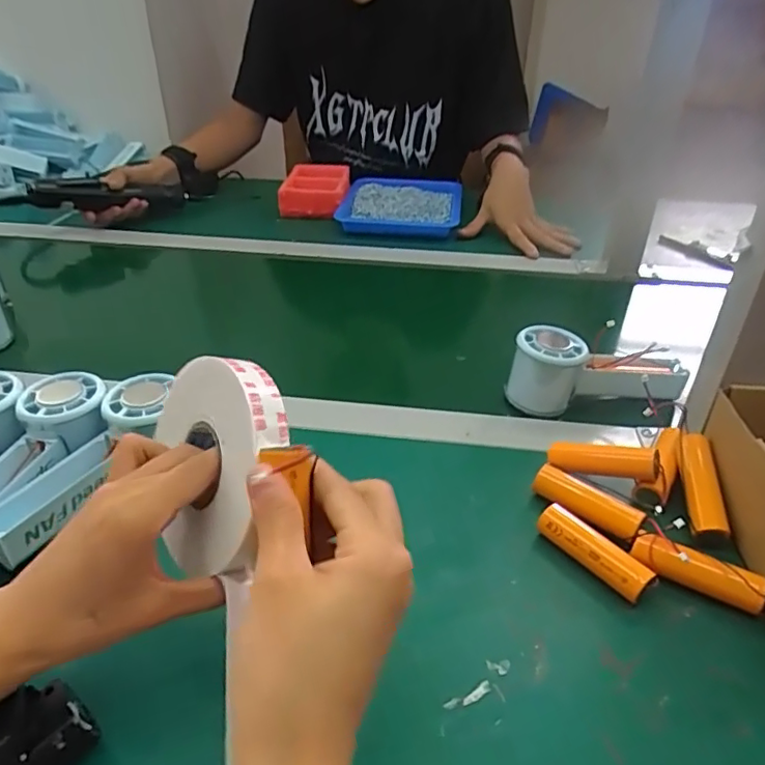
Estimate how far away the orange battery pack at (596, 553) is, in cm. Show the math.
Endpoints: (542, 513), (645, 589)
Physical span ≈ 7.9 cm
Apparent span = √((645 - 542)² + (589 - 513)²) = 128 px
Focal length ≈ 590 px
Distance = focal length · physical span / apparent span = 590 · 7.9 / 128 = 36.4 cm
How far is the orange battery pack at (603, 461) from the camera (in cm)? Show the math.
Endpoints: (546, 456), (659, 465)
Physical span ≈ 7.9 cm
Apparent span = √((659 - 546)² + (465 - 456)²) = 113 px
Distance = focal length · physical span / apparent span = 590 · 7.9 / 113 = 41.2 cm
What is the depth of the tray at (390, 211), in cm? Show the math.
Endpoints: (335, 212), (461, 218)
Physical span ≈ 19.5 cm
Apparent span = √((461 - 335)² + (218 - 212)²) = 126 px
Distance = focal length · physical span / apparent span = 590 · 19.5 / 126 = 91.3 cm
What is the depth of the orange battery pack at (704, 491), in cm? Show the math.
Endpoints: (690, 432), (712, 535)
Physical span ≈ 7.0 cm
Apparent span = √((712 - 690)² + (535 - 432)²) = 105 px
Distance = focal length · physical span / apparent span = 590 · 7.0 / 105 = 39.3 cm
